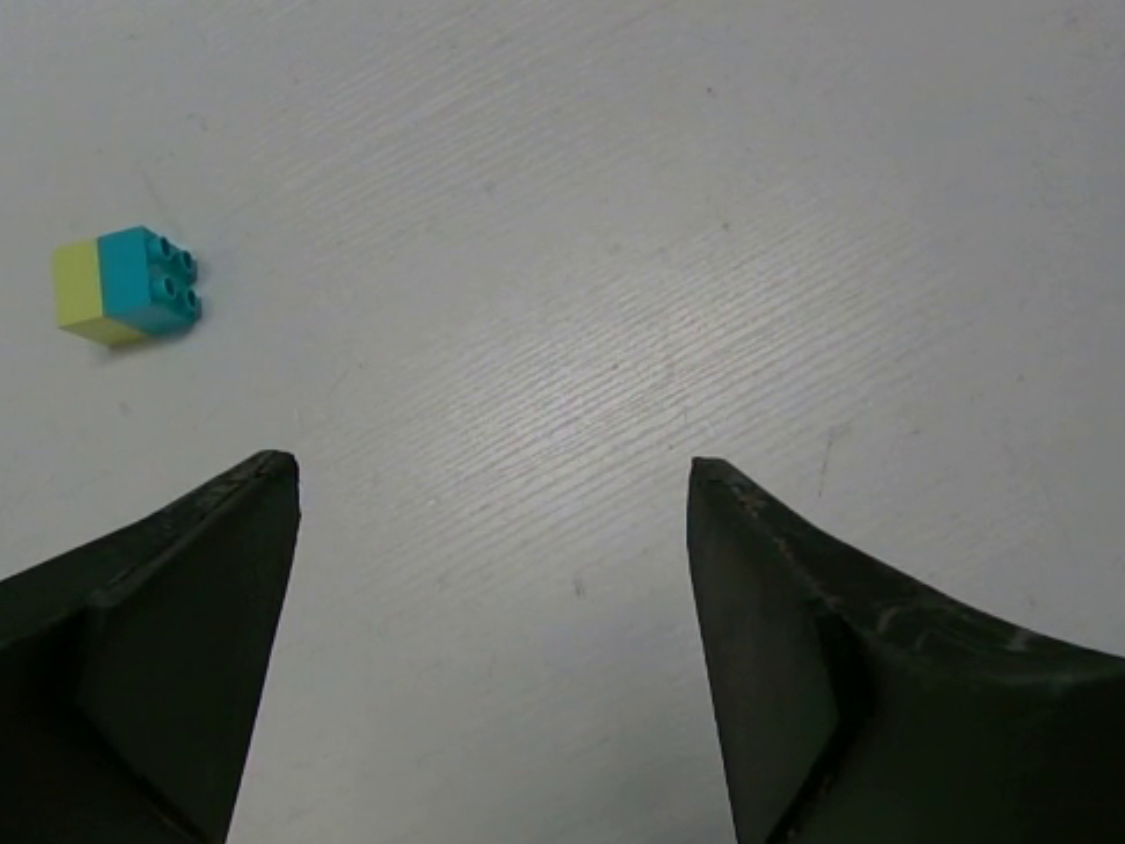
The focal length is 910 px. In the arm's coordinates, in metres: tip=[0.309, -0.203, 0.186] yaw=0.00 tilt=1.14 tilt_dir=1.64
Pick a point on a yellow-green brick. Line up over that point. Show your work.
Yellow-green brick: pixel (77, 263)
Spot straight below the gripper: (585, 544)
Offset right in the picture: about -0.186 m
Offset up in the picture: about 0.103 m
Picture right, in the arm's axes = (cos(yaw), sin(yaw)) = (cos(0.00), sin(0.00)) = (1.000, 0.000)
Picture up, in the arm's axes = (-sin(yaw), cos(yaw)) = (0.000, 1.000)
Move = offset right * picture right + offset up * picture up = -0.186 * (1.000, 0.000) + 0.103 * (0.000, 1.000) = (-0.186, 0.103) m
Target = tip + move = (0.309, -0.203) + (-0.186, 0.103) = (0.123, -0.100) m
Length of the move = sqrt((-0.186)^2 + 0.103^2) = 0.213 m
Already lined up (within 0.02 m)? 0.213 >= 0.02, so no
